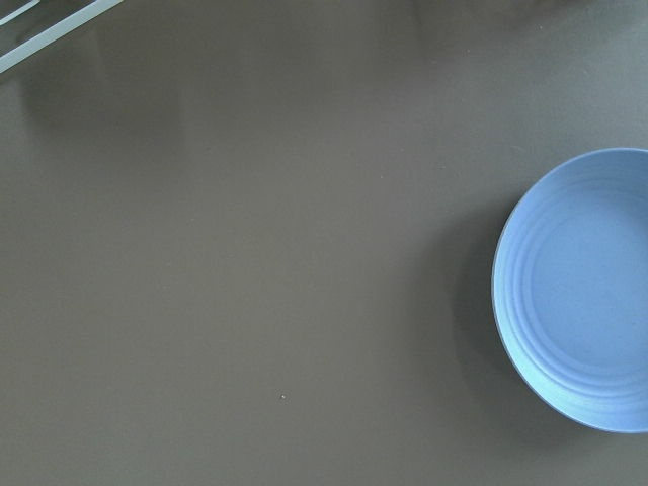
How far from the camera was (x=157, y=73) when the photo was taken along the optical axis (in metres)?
0.38

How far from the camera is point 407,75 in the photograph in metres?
0.40

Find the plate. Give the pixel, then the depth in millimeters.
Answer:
(582, 295), 391 millimeters

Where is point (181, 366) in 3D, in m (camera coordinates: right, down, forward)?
(-0.112, 0.095, 0.370)

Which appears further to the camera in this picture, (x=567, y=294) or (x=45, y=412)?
(x=567, y=294)

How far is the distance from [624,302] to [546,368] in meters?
0.09

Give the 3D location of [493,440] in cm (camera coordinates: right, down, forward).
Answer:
(13.8, 15.9, 38.3)

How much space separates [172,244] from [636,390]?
1.285 feet

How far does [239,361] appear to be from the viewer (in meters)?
0.37

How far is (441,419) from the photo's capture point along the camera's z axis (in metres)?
0.38

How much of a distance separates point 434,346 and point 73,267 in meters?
0.29

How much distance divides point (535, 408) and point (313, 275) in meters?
0.21

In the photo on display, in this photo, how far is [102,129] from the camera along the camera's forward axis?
0.38 meters

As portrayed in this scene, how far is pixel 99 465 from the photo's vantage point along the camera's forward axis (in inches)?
14.24

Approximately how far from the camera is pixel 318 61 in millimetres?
391

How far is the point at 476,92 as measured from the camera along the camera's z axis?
15.71 inches
